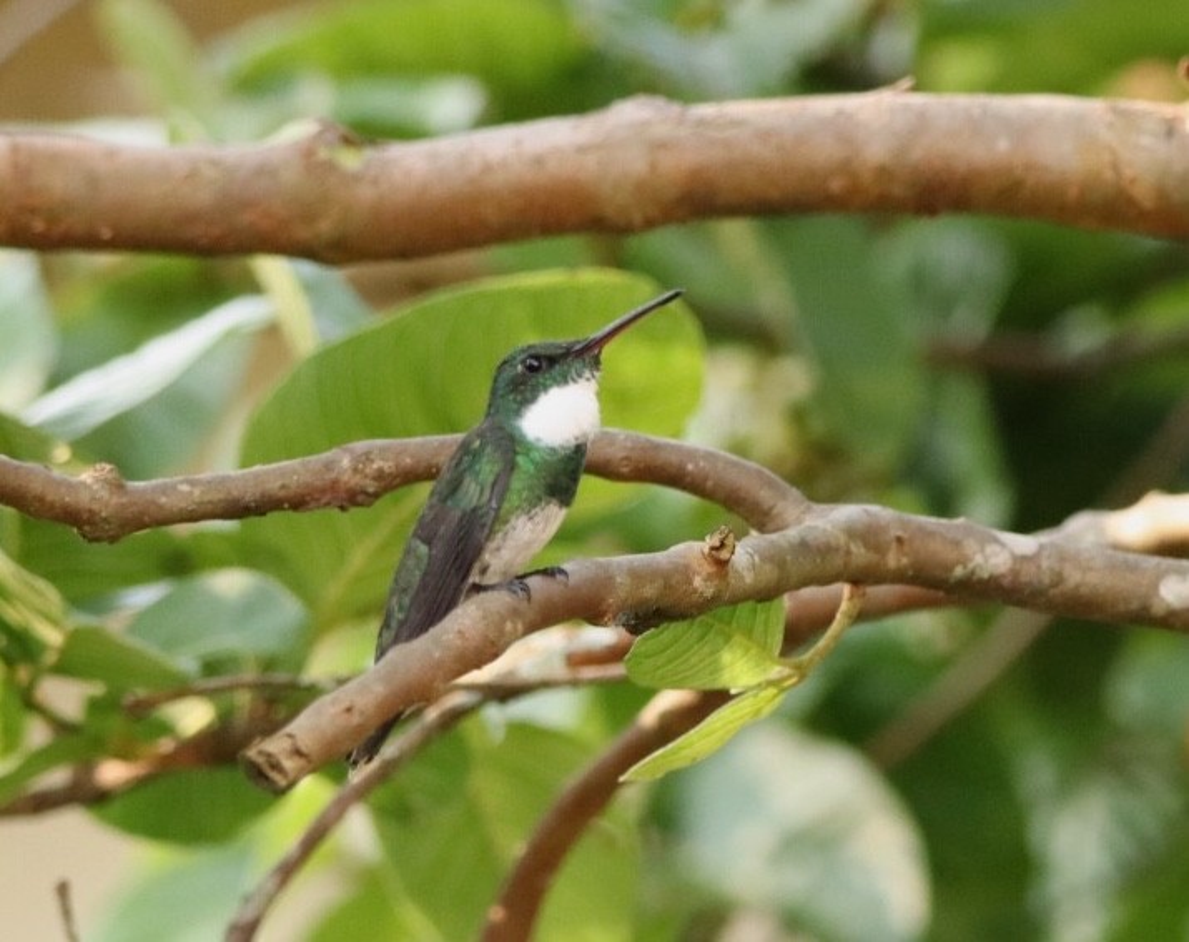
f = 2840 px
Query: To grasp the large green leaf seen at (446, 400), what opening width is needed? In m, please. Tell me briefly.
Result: The large green leaf seen at (446, 400): about 0.055 metres.
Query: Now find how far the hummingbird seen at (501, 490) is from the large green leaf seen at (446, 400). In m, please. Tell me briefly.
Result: 0.091 metres
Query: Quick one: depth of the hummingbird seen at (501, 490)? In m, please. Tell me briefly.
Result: The hummingbird seen at (501, 490) sits about 0.495 metres away.
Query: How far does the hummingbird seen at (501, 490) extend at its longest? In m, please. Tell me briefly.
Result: I'd guess 0.101 metres.
